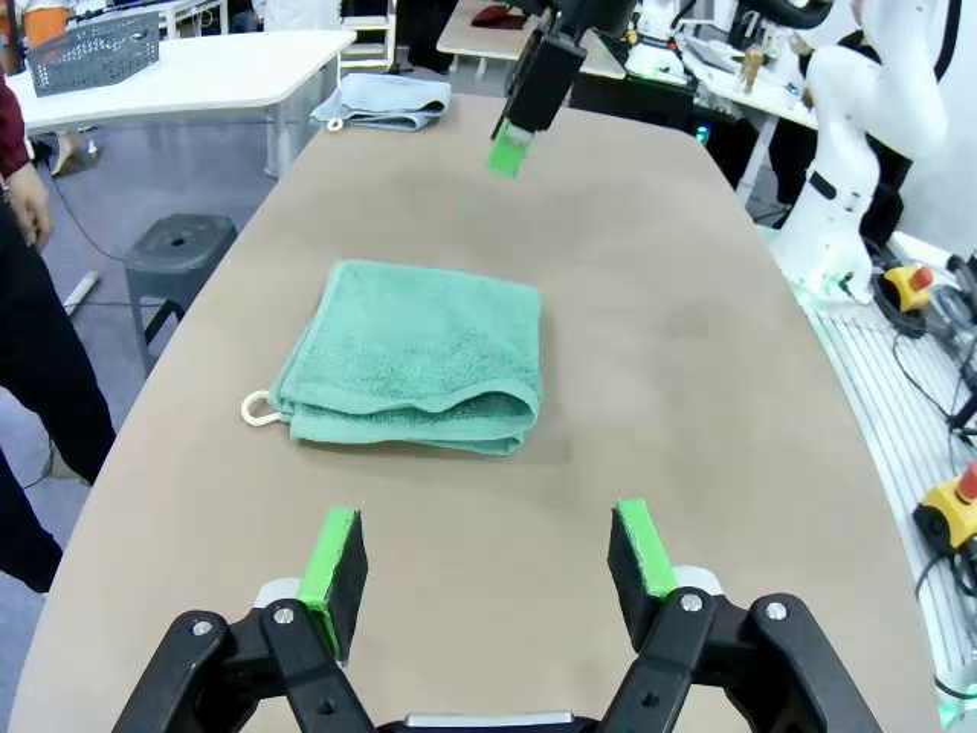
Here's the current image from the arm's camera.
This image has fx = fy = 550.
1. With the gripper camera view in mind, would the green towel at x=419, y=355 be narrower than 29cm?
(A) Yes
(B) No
A
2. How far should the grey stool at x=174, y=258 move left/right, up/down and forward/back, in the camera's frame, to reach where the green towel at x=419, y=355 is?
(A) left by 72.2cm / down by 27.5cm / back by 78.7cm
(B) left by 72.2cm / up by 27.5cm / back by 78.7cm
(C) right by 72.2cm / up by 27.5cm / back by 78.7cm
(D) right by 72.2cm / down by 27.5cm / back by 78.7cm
D
